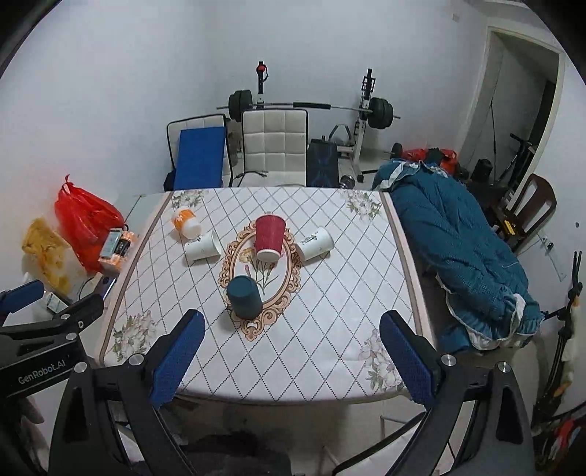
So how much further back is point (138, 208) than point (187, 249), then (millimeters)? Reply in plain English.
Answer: The extra depth of point (138, 208) over point (187, 249) is 198 mm.
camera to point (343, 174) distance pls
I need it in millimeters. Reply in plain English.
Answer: The camera is separated from point (343, 174) by 2199 mm.
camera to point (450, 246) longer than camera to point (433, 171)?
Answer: No
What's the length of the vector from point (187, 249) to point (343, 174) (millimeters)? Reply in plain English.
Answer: Between point (187, 249) and point (343, 174), the distance is 1972 mm.
